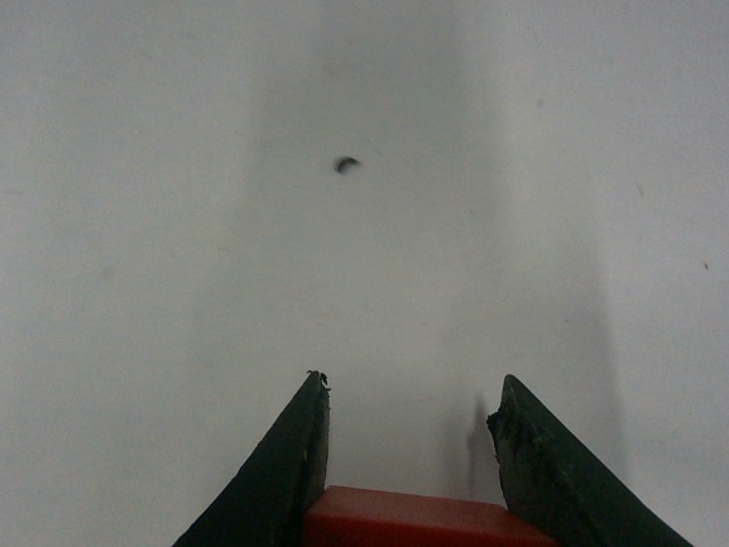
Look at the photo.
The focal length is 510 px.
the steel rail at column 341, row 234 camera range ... not in this picture
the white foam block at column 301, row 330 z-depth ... no white foam block in view
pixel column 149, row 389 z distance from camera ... 0.126 m
